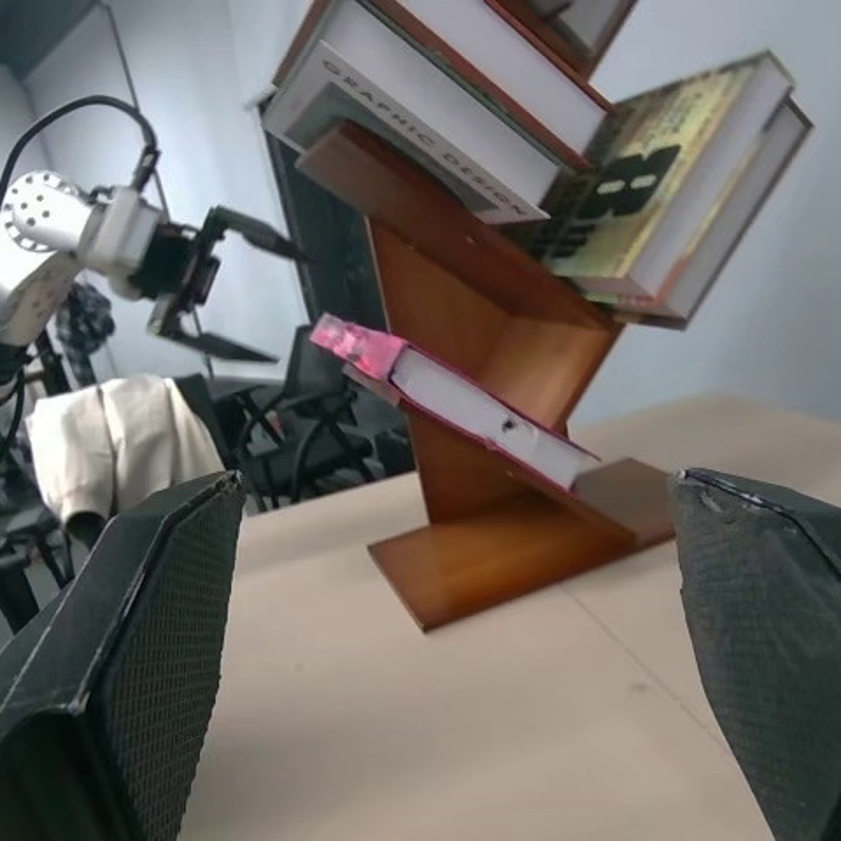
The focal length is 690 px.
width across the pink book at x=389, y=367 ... 0.036 meters
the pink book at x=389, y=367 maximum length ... 0.233 meters
